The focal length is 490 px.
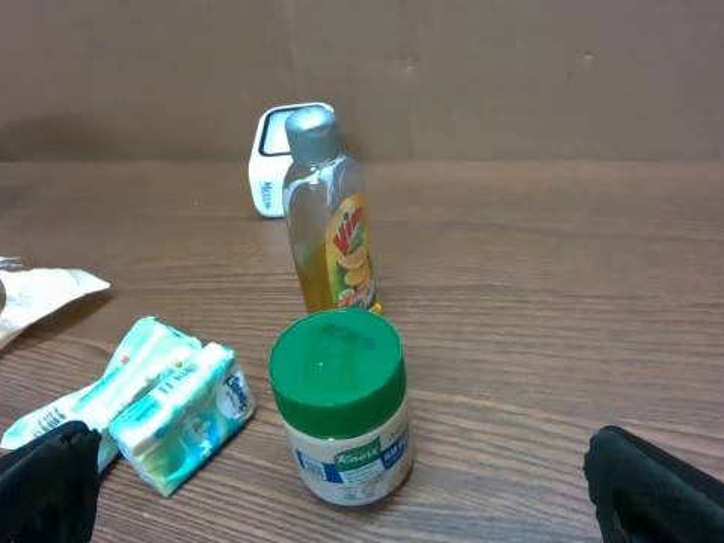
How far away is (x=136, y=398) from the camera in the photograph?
0.30 m

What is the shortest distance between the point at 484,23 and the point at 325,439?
0.48 metres

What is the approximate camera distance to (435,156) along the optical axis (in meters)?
0.63

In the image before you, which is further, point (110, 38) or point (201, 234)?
point (110, 38)

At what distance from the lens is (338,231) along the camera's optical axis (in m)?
0.31

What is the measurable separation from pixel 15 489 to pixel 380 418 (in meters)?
0.17

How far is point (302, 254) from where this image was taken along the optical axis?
1.048 ft

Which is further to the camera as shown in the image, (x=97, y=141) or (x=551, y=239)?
(x=97, y=141)

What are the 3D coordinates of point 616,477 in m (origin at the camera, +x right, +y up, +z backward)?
(0.045, -0.036, -0.086)

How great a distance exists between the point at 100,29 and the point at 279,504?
713mm

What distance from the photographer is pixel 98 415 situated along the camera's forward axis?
0.29m

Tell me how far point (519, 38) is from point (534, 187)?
0.529 ft

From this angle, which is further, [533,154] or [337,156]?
[533,154]

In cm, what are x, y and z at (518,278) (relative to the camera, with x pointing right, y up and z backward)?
(12.7, -0.5, -40.0)

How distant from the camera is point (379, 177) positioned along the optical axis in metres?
0.60

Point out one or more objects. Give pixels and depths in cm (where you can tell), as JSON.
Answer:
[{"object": "jar", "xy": [338, 406], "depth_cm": 20.9}, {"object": "bottle", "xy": [331, 219], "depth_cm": 30.1}, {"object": "scanner", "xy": [279, 159]}]

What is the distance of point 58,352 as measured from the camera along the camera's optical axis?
39.5 centimetres

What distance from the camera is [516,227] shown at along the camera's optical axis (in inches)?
18.44
